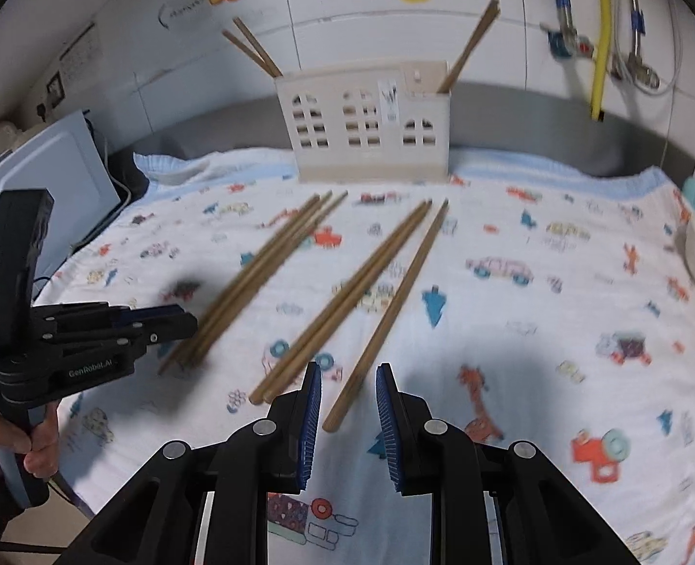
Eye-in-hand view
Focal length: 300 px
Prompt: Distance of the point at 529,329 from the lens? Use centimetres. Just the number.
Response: 17.3

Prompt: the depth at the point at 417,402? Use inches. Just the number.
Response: 3.7

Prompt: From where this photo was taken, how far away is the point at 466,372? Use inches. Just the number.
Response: 6.3

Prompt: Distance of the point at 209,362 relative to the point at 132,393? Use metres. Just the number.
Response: 0.074

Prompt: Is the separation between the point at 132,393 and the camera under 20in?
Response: yes

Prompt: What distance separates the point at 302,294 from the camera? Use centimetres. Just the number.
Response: 22.3

